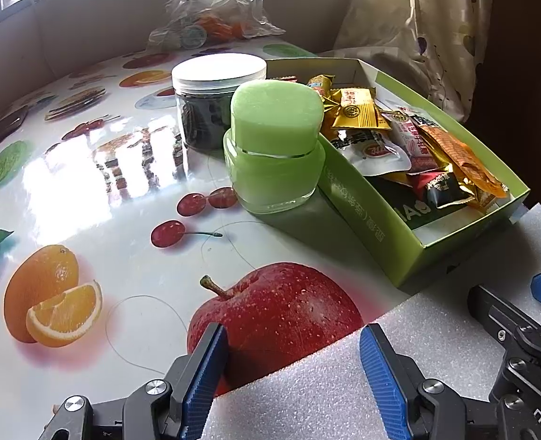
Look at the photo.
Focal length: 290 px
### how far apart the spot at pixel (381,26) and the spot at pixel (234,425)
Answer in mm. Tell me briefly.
Estimated: 833 mm.

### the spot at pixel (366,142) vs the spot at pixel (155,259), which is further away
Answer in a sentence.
It's the spot at pixel (366,142).

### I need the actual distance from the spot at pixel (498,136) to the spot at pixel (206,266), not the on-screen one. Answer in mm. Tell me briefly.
Estimated: 918 mm.

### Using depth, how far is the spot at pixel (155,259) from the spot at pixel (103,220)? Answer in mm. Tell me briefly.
Best guess: 53 mm.

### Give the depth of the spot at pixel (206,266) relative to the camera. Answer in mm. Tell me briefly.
147 mm or so.

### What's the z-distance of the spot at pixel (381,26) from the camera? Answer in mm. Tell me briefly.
Maybe 599 mm.

